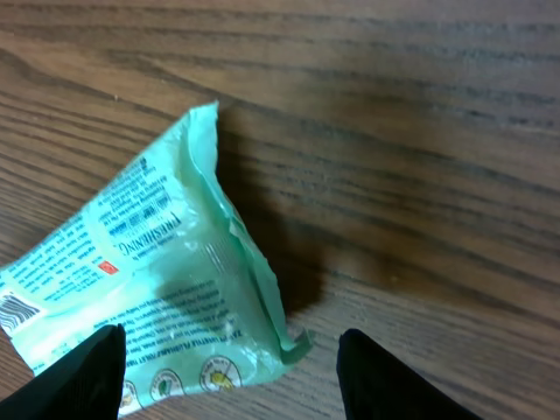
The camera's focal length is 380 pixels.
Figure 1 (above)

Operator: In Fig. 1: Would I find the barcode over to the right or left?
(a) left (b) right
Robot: (a) left
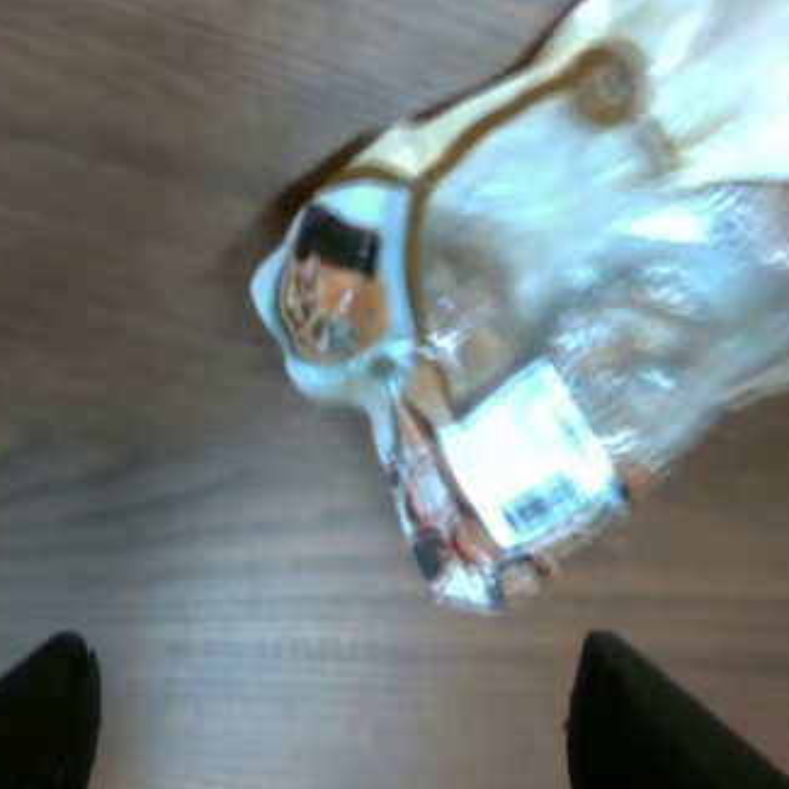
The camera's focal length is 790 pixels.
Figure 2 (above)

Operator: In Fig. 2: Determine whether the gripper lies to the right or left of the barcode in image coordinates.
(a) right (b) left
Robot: (b) left
